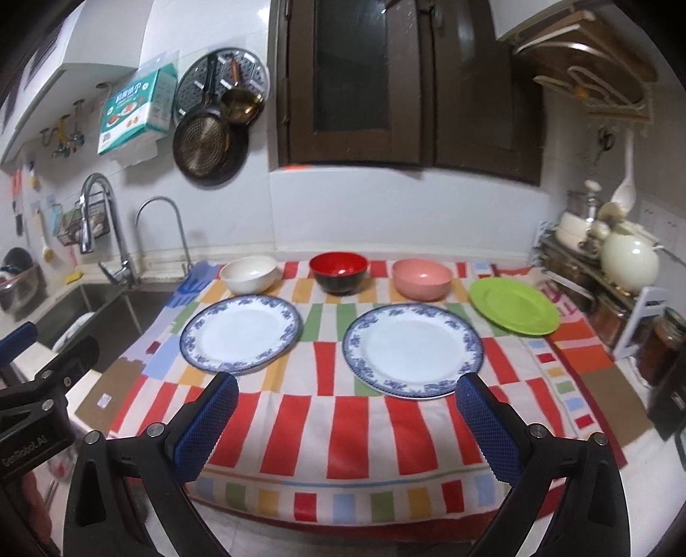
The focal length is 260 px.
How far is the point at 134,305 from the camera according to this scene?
22.32 inches

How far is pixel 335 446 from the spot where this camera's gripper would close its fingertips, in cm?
18.1

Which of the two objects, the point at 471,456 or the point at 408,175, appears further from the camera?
the point at 408,175

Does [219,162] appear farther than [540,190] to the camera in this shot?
No

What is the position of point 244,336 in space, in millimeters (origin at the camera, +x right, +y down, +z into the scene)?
(-174, 70, 424)

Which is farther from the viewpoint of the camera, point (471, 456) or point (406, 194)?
point (406, 194)

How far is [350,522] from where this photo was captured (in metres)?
0.183

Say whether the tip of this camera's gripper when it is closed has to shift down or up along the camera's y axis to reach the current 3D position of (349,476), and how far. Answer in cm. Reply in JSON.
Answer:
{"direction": "down", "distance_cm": 14.8}

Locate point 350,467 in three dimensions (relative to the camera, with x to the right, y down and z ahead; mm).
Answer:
(4, 179, 233)

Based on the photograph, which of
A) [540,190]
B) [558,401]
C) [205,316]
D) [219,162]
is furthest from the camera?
[540,190]

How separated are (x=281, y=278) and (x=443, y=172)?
1.550 feet

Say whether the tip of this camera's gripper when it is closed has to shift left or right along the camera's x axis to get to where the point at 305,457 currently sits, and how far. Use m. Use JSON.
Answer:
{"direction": "left", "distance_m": 0.046}

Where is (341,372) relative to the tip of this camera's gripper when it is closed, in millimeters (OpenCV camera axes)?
(-9, 71, 230)

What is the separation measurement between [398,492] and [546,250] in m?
0.660

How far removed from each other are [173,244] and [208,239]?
0.139m

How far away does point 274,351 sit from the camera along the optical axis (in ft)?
1.235

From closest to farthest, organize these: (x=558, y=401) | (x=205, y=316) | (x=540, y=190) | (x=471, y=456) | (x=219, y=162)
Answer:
(x=471, y=456) → (x=558, y=401) → (x=205, y=316) → (x=219, y=162) → (x=540, y=190)

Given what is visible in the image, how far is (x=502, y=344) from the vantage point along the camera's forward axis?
0.395m

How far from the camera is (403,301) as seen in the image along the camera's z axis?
51.5 cm

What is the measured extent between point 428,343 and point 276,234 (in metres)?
0.462

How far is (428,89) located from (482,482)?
769 millimetres

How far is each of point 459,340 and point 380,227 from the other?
0.353 metres

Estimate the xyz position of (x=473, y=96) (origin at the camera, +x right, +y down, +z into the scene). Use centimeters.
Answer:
(33.5, -52.5, 48.9)

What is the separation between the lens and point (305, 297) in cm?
53.6

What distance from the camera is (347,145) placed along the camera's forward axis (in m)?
0.546

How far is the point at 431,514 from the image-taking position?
7.14 inches

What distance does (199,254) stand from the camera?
679 mm
